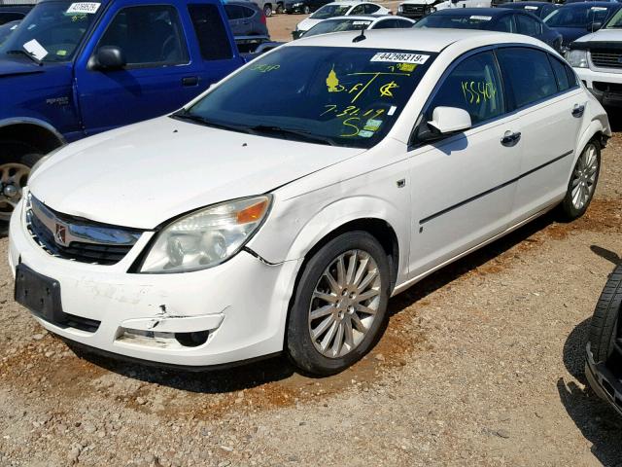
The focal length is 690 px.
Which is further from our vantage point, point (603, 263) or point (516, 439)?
point (603, 263)

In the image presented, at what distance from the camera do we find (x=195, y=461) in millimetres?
2900

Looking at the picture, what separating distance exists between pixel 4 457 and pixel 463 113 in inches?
109

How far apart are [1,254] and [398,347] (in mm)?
3033

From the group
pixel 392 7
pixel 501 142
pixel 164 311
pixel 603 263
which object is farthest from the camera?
pixel 392 7

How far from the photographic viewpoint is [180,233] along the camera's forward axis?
296cm

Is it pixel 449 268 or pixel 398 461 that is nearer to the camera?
pixel 398 461

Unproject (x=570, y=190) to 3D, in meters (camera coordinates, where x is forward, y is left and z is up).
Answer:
(5.49, -2.05, 0.34)

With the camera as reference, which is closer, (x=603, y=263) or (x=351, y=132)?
(x=351, y=132)

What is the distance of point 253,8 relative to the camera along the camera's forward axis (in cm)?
1822

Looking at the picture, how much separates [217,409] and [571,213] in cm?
370

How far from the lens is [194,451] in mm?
2955

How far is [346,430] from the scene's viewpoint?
3.10m

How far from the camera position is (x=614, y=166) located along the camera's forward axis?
7773 millimetres

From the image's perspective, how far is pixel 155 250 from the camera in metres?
2.95

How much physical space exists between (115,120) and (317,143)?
2703 mm

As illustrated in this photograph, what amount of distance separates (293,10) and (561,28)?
88.1 feet

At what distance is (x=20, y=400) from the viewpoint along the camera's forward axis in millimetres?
3303

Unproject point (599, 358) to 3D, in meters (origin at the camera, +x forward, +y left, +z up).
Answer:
(3.01, -1.25, -0.54)

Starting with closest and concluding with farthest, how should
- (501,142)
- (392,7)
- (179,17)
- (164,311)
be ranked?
1. (164,311)
2. (501,142)
3. (179,17)
4. (392,7)

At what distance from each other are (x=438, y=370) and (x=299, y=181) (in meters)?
1.26

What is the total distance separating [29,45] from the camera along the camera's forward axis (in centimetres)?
579

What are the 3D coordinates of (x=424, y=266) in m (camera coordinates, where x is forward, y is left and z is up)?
(3.95, -0.65, -0.19)
